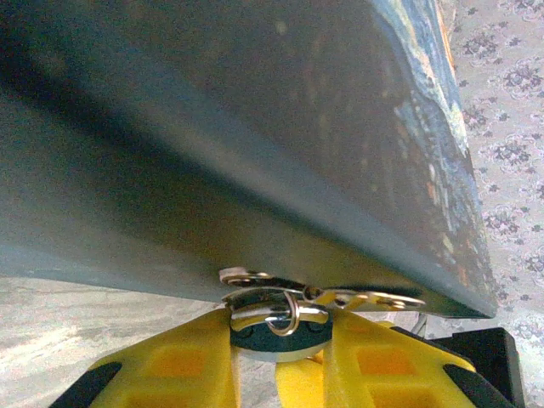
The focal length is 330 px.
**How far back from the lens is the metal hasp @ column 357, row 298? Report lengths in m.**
0.077

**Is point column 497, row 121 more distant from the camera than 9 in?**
Yes.

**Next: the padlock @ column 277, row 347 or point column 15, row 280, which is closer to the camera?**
padlock @ column 277, row 347

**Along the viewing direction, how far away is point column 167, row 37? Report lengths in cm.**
3.1

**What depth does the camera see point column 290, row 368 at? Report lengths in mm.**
111

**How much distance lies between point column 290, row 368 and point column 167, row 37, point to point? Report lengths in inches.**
4.3

